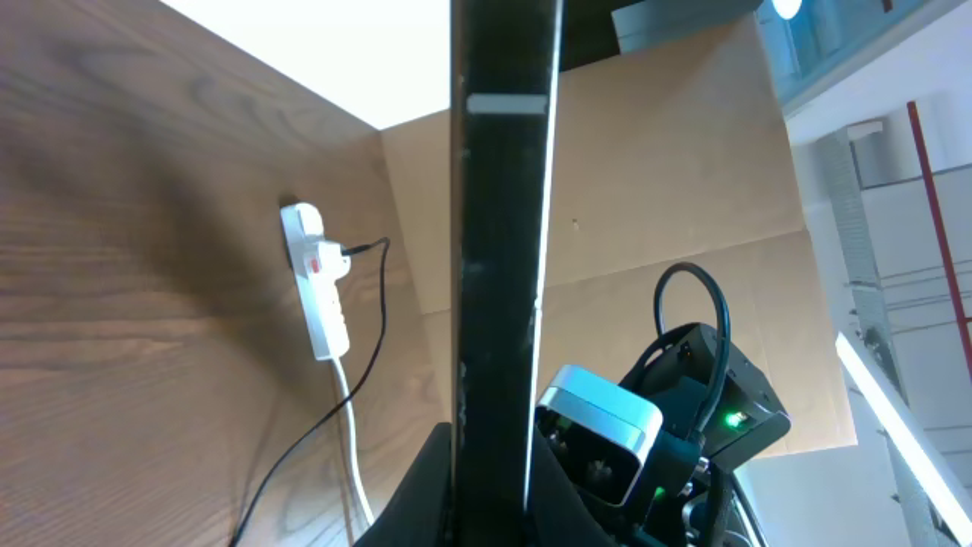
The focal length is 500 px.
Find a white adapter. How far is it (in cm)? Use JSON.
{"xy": [319, 263], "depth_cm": 61.7}
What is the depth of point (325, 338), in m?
0.643
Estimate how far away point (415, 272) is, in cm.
108.3
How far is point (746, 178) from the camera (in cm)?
91.4
